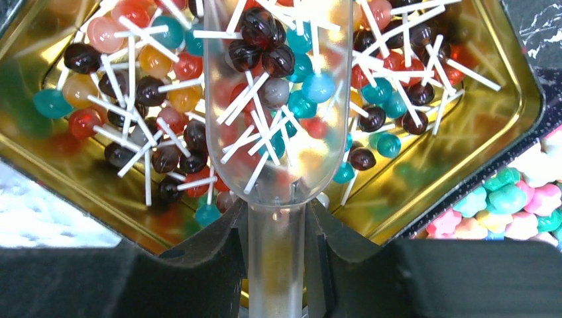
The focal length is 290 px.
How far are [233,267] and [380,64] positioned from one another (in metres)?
0.117

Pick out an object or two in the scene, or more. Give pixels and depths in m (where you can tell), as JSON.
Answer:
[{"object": "gold tin", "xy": [524, 86], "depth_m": 0.127}, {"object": "clear plastic scoop", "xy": [278, 106]}]

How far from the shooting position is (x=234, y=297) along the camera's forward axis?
8.7cm

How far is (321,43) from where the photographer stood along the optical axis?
0.111 meters

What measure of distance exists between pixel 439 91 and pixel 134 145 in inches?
6.71

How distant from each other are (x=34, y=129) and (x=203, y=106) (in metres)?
0.074

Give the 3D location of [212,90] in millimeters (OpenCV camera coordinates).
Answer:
(-27, -28, 114)

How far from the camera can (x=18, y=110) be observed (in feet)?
0.404

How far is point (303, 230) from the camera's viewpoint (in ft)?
0.408

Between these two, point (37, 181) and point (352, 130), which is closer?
point (37, 181)

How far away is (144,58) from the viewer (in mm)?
129

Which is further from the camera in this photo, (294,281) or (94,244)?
(94,244)

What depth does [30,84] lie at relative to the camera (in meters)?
0.130

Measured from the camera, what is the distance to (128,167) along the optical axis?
14.6 centimetres

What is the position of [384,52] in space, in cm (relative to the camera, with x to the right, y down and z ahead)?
(5.1, -5.4, 14.1)

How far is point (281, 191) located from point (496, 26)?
11.1cm

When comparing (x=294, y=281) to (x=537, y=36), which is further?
(x=537, y=36)

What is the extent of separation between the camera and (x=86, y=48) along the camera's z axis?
12.4cm
